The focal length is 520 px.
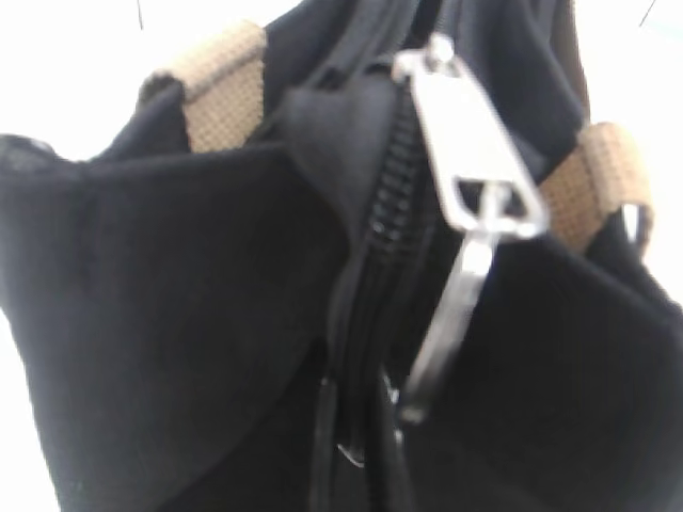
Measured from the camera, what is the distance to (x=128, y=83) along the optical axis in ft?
1.23

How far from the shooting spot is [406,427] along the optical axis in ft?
0.27

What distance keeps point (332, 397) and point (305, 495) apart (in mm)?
28

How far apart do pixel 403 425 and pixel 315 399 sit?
0.02 m

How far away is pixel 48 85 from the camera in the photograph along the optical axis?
365 mm

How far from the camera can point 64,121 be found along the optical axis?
1.123ft

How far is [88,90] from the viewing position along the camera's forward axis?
1.199 feet

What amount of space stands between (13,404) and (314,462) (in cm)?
20.9

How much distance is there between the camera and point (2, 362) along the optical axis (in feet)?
0.78

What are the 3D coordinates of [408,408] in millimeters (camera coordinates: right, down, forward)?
(11, 28, 88)

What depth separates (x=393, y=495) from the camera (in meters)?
0.06

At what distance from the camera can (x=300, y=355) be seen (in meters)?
0.11

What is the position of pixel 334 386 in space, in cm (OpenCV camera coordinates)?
(-0.1, 2.7, 9.5)

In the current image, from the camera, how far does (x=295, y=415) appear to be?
3.33 inches

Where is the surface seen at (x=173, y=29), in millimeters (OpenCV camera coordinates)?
(-136, -170, 429)

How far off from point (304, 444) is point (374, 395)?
0.78 inches
